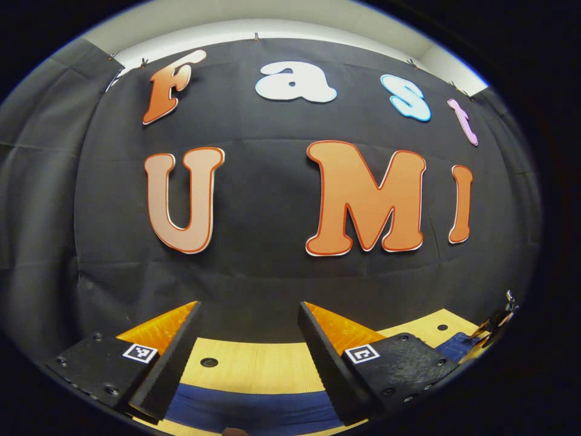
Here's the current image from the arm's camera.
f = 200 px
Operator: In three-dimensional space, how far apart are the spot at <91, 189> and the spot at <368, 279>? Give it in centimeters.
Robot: I get 88.7 centimetres.
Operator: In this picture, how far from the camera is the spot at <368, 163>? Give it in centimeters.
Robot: Looks like 43.8 centimetres.
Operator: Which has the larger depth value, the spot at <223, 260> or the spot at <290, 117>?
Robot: That would be the spot at <223, 260>.
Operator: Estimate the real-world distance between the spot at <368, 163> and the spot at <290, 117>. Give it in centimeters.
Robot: About 22.5 centimetres apart.
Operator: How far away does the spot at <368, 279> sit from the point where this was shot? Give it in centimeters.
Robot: Looks like 49.5 centimetres.
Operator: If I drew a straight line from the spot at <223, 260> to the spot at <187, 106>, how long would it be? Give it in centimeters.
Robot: About 50.8 centimetres apart.
